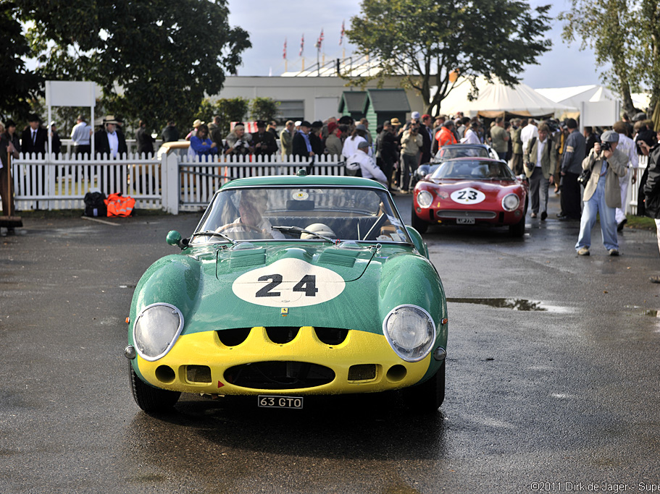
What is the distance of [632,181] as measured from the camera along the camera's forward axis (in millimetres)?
16737

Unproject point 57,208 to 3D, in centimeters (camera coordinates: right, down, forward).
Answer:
(-567, -80, 1754)

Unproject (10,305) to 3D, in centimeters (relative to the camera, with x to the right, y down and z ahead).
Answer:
(-309, 57, 816)

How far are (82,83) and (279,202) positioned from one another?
14.2 metres

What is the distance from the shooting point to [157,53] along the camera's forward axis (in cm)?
2584

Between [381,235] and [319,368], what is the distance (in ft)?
5.61

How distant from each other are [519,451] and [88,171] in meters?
14.7

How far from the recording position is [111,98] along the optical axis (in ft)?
92.8

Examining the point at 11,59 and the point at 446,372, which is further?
the point at 11,59

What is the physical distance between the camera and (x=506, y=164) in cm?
1482

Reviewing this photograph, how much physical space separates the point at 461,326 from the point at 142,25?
2060 centimetres

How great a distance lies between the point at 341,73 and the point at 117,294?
1854 inches

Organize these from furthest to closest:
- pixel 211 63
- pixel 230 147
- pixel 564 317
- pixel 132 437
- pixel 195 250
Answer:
pixel 211 63 > pixel 230 147 > pixel 564 317 > pixel 195 250 > pixel 132 437

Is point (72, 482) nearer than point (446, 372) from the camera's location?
Yes

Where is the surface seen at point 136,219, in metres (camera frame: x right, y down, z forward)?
(-3.79, -0.54, 16.50)

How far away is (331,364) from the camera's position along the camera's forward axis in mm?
4234

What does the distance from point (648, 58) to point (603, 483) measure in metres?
20.8

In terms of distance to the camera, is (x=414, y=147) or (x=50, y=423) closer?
(x=50, y=423)

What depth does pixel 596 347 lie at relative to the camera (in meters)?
6.61

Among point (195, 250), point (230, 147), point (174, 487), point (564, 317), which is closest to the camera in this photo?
point (174, 487)

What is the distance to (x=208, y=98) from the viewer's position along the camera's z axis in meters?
53.5

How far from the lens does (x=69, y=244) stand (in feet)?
42.1

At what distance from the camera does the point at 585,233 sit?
11.9m
